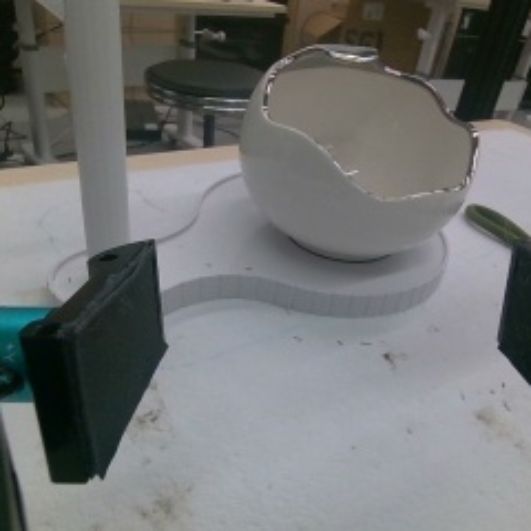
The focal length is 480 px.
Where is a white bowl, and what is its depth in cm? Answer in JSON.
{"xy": [359, 149], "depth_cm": 33.7}
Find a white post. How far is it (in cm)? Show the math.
Position in the image: (98, 164)
Opposite edges: (73, 127), (122, 124)
Size in pixels = √((122 - 73)² + (127 - 124)²) = 49 px
True size ≈ 2.0 cm
Depth = focal length × true size / size in pixels = 480 × 2.0 / 49 = 19.6 cm
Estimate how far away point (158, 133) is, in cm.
215.9
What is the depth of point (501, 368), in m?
0.248
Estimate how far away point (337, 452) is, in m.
0.193
